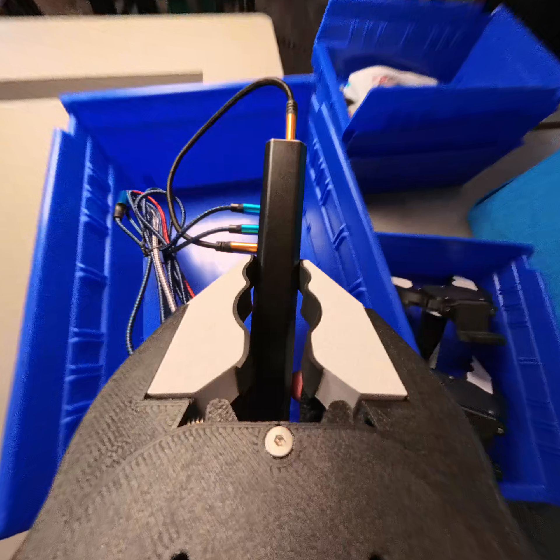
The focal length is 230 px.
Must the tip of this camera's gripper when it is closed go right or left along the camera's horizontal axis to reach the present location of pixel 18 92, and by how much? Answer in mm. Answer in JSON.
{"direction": "left", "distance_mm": 359}

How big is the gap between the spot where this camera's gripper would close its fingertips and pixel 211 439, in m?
0.114

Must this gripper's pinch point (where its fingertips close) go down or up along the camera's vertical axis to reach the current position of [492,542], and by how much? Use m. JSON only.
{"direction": "down", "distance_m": 0.057}

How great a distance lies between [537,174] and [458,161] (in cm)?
10.2

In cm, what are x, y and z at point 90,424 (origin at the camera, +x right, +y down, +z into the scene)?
(-4.5, 3.5, 5.6)

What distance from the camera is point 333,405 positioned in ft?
0.199

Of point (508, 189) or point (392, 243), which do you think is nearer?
point (392, 243)

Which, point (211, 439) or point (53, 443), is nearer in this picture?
point (211, 439)

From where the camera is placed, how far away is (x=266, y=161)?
0.430 ft

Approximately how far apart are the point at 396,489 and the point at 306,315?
70 millimetres

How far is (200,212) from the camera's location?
27.4 centimetres

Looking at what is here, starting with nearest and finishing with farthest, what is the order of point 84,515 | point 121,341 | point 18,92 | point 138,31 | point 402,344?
point 84,515 → point 402,344 → point 121,341 → point 18,92 → point 138,31

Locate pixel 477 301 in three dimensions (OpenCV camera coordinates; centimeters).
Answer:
(21.5, 2.4, 25.7)

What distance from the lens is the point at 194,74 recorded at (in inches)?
13.91

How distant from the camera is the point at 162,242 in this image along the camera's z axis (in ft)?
0.527

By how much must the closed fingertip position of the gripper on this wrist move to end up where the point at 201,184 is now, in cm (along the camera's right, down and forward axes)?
(-9.3, -10.2, 13.2)

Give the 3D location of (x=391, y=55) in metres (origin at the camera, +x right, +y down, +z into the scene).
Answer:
(0.189, -0.382, 0.399)

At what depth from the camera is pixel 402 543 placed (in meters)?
0.039

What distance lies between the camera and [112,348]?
18.1 centimetres

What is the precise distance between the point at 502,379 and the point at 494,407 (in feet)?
0.416

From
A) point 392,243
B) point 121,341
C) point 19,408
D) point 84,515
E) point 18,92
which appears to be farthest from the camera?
point 18,92

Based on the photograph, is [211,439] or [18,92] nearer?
[211,439]

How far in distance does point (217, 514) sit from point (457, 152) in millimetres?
488

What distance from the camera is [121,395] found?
0.205 ft

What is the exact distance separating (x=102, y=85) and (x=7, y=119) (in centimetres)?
12.7

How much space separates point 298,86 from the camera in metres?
0.211

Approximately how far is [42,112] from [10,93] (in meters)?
0.061
